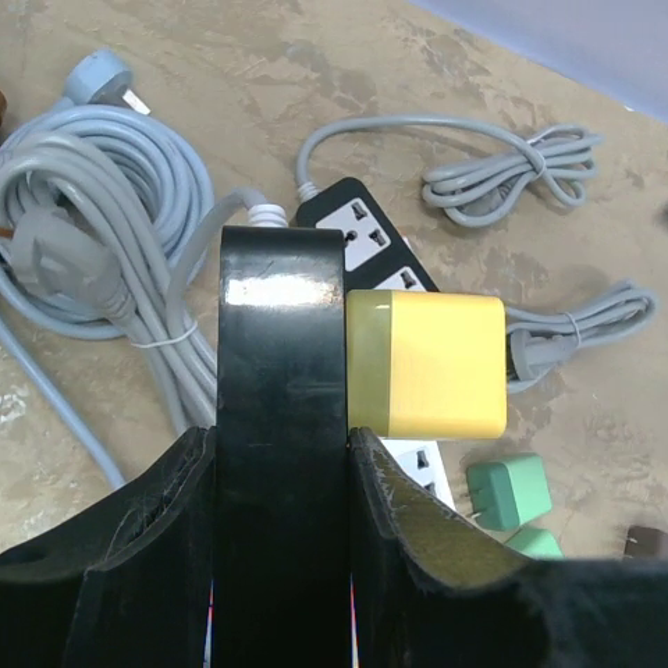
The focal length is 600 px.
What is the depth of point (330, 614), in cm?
12.4
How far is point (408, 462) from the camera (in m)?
0.344
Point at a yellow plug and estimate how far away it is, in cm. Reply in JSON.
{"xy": [425, 337], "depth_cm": 16.3}
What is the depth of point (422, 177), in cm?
40.7
